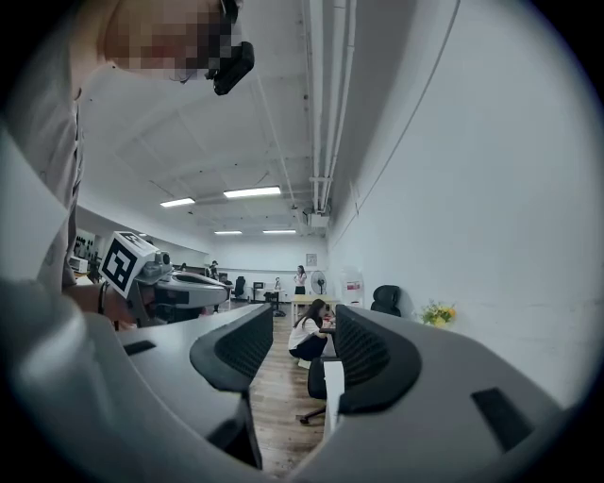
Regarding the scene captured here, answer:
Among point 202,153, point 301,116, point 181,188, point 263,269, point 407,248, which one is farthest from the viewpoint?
point 263,269

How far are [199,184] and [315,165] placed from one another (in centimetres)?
344.6

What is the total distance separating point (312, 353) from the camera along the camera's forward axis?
158.6cm

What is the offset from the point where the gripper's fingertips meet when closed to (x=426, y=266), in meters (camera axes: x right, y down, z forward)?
(0.732, 0.115, 0.569)

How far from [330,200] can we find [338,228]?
1137 mm

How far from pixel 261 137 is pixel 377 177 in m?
2.272

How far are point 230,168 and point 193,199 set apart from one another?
1209 mm

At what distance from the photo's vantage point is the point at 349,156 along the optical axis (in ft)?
7.000

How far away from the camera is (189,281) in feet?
0.631

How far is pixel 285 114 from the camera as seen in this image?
76.45 inches

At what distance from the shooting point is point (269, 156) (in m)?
2.767

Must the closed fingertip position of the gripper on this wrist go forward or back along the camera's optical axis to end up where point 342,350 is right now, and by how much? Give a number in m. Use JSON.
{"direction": "back", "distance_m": 0.024}

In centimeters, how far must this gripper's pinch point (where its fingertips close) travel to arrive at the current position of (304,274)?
479.0

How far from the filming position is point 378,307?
1094 mm

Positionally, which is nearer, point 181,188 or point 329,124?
point 329,124

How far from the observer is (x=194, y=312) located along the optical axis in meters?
0.174

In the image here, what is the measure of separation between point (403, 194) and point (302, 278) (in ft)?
13.768

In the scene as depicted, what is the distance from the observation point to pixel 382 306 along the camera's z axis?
3.376 feet

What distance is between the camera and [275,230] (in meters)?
5.282

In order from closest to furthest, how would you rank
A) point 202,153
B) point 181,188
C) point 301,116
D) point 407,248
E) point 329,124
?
1. point 407,248
2. point 329,124
3. point 301,116
4. point 202,153
5. point 181,188

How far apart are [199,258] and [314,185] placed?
18.899 ft

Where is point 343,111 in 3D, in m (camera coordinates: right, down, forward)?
(0.408, -1.243, 1.103)

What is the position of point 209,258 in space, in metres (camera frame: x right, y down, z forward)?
(-3.997, 0.859, 5.445)

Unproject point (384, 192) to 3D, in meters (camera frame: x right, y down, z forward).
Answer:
(0.759, -0.417, 1.183)

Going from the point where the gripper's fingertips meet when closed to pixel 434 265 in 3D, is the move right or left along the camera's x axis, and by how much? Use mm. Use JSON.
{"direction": "right", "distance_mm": 727}

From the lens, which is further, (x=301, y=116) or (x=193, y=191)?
(x=193, y=191)

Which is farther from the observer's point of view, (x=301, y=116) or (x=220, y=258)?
(x=220, y=258)
